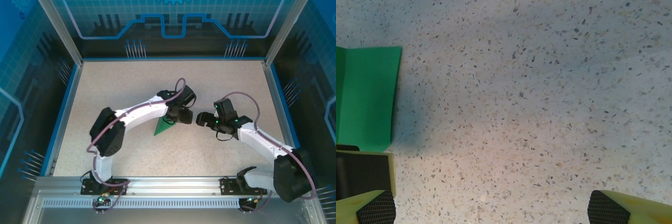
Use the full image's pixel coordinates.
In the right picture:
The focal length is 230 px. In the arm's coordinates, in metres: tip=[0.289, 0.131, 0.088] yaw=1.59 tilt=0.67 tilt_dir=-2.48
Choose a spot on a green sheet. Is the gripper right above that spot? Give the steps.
Green sheet: pixel (366, 96)
Spot straight below the gripper: (539, 170)
Error right in the image ~ -0.193 m
Error up in the image ~ 0.072 m
Image right, in the arm's axes = (cos(yaw), sin(yaw)) = (cos(1.59), sin(1.59)) = (-0.019, 1.000)
Image up, in the arm's axes = (-sin(yaw), cos(yaw)) = (-1.000, -0.019)
Move = error right * image right + error up * image up = -0.193 * (-0.019, 1.000) + 0.072 * (-1.000, -0.019) = (-0.068, -0.194) m
Target = tip + move = (0.289, 0.131) + (-0.068, -0.194) = (0.221, -0.063) m
Distance to move = sqrt((-0.068)**2 + (-0.194)**2) = 0.206 m
Lined up (within 0.02 m)? 0.206 >= 0.02, so no
